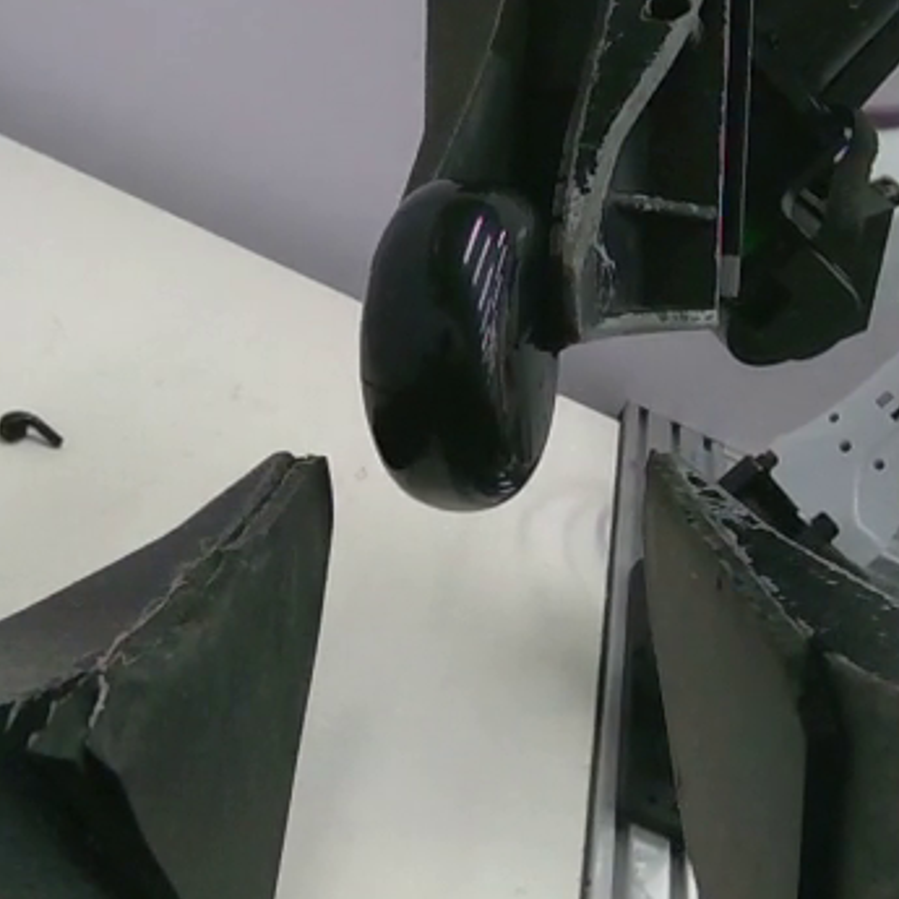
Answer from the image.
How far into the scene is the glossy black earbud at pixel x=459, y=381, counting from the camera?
Approx. 13.1 centimeters
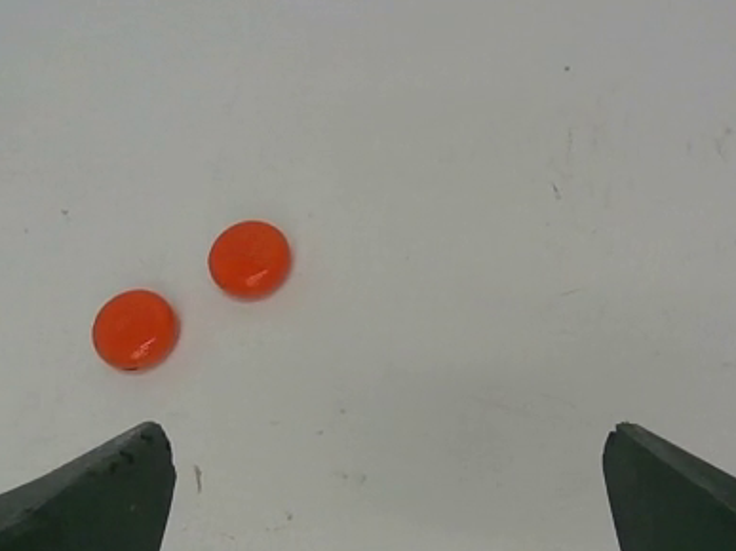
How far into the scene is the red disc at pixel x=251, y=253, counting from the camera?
Approx. 43.3 centimeters
